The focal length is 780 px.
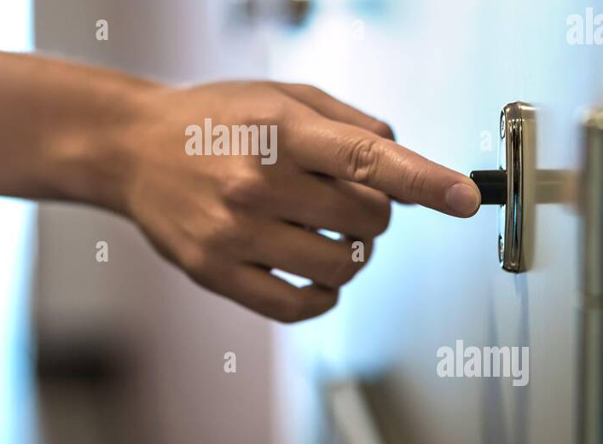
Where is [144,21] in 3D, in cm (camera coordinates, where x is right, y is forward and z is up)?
(-19, 91, 24)

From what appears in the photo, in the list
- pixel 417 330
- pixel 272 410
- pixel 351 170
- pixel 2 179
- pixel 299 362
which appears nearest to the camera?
pixel 351 170

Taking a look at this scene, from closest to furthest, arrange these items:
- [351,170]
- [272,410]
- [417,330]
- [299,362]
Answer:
[351,170]
[417,330]
[299,362]
[272,410]

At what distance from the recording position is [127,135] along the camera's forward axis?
0.38 meters

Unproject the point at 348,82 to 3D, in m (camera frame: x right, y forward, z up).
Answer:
(0.03, 0.57, 0.10)

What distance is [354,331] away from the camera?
652mm

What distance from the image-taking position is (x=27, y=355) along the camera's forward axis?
103cm

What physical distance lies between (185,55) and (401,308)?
47 cm

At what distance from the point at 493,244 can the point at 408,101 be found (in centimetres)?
12

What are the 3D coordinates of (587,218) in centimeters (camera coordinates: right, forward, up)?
(12, 34, 0)

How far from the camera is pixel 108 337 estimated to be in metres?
1.04

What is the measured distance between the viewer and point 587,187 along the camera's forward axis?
13.5 inches

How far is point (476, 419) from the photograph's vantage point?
0.44 meters

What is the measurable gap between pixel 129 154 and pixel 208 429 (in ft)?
2.32

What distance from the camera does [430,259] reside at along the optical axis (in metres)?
0.48

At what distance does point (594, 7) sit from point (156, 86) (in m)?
0.21

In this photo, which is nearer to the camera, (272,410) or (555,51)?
(555,51)

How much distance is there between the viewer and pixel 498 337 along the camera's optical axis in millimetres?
399

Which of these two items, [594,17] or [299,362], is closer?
[594,17]

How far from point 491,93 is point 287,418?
636 mm

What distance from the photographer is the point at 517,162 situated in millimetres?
325

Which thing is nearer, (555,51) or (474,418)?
(555,51)

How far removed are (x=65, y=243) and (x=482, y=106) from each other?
29.5 inches
